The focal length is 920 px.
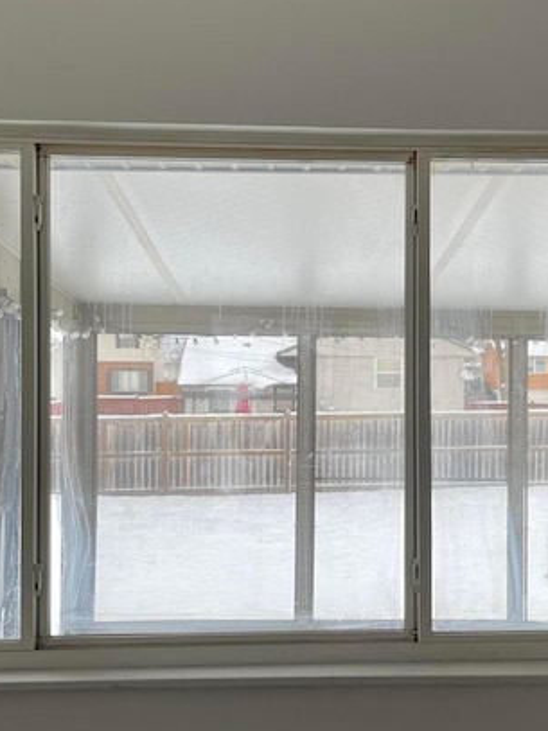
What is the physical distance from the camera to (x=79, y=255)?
2.29 metres

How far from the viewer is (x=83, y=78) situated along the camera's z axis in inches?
86.3

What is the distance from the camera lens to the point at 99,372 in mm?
2288

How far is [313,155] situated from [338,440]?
71cm

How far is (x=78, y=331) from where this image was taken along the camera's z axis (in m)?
2.29

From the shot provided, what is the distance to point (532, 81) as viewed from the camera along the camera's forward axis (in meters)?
2.14

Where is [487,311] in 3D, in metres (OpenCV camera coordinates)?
(0.53, -0.13, 2.24)

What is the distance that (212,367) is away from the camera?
2.28 meters

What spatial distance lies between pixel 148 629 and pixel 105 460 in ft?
1.39

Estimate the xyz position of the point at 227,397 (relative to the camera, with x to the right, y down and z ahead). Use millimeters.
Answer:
(-111, 81, 2281)

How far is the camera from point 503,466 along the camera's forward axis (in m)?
2.23

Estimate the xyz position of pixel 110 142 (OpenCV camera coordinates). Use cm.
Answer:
(-39, -53, 226)

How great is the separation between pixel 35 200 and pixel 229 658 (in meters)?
1.20

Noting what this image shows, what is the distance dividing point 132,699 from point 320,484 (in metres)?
0.66

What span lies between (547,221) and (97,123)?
3.63 ft

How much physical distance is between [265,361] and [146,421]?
323mm

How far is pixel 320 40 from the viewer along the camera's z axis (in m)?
2.17

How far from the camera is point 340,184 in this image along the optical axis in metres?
2.28
